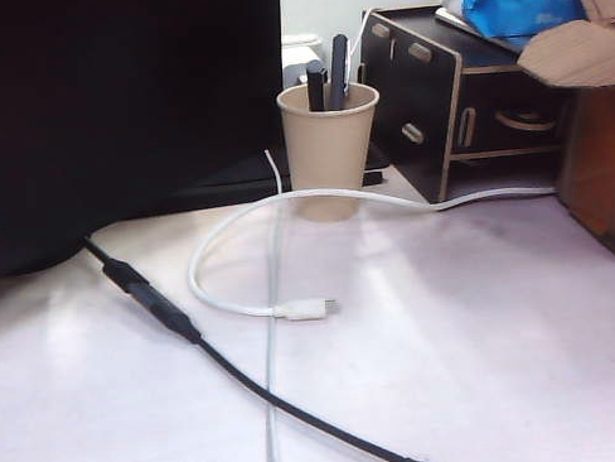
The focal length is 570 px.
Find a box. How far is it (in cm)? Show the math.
Pixel: (465, 123)
Edges: (459, 30), (483, 189)
Span in pixels = sqrt((483 - 459)^2 + (189 - 30)^2) = 161 px
True span: about 13.0 cm
Depth = focal length * true span / span in pixels = 570 * 13.0 / 161 = 46.0 cm
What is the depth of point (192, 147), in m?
0.402
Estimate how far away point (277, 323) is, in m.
0.354
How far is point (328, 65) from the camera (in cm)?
56.4
